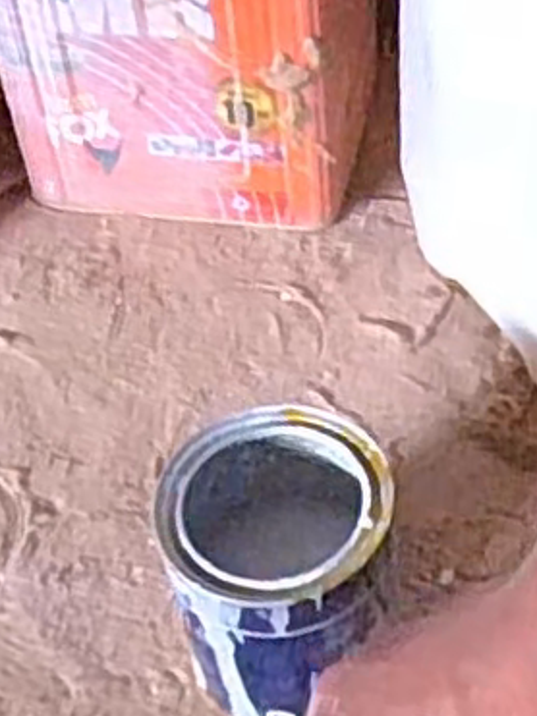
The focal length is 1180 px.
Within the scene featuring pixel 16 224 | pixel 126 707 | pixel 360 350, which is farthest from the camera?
pixel 16 224

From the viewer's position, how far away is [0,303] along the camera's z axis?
832 millimetres

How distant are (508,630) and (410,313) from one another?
45.3 cm

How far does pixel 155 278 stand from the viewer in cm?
83.4

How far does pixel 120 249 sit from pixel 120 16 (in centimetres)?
17.6

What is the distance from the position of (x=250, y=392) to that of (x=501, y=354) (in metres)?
0.162

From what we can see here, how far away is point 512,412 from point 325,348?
5.25 inches

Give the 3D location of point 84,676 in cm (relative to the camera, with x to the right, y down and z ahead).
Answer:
(-9.6, 16.6, 63.5)

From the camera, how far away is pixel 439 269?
0.782m

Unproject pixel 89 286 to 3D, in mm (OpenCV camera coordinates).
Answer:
(-125, -51, 835)

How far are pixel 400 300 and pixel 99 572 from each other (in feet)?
0.878

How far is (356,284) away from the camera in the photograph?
805mm

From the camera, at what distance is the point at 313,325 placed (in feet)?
2.587

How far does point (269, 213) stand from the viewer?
0.849 meters

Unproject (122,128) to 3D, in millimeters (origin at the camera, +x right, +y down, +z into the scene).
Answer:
(-102, -161, 820)

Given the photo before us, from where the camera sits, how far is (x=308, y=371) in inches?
29.84

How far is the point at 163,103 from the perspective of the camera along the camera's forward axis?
0.798m

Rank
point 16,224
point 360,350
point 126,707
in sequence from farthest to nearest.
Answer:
point 16,224
point 360,350
point 126,707

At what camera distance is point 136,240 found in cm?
85.7

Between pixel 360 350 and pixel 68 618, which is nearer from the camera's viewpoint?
pixel 68 618

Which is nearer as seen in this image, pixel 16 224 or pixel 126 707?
pixel 126 707

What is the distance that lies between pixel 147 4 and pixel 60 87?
0.329 feet
